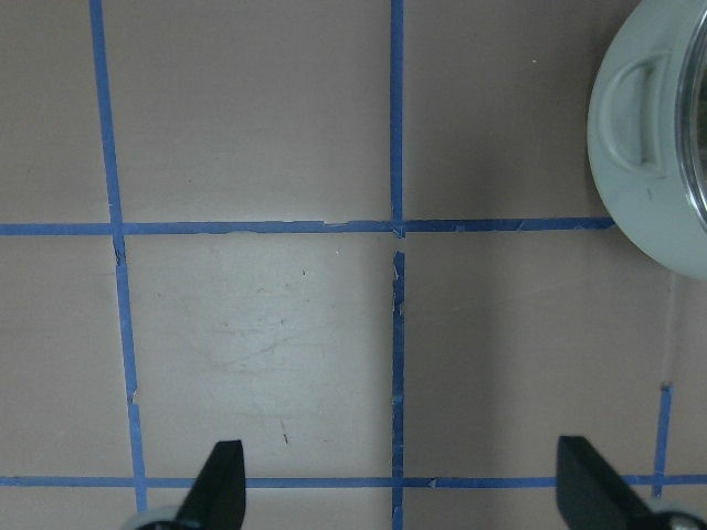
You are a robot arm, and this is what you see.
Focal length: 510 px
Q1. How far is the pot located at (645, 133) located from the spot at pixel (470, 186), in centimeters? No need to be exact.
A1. 14 centimeters

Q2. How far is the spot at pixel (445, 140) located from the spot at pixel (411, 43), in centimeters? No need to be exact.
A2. 8 centimeters

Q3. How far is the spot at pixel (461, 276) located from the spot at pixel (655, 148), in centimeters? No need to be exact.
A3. 18 centimeters

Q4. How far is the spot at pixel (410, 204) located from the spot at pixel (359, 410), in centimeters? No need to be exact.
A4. 19 centimeters

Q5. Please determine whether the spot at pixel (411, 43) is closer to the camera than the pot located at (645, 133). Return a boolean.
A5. False

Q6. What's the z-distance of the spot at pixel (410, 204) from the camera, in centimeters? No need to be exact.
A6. 43 centimeters

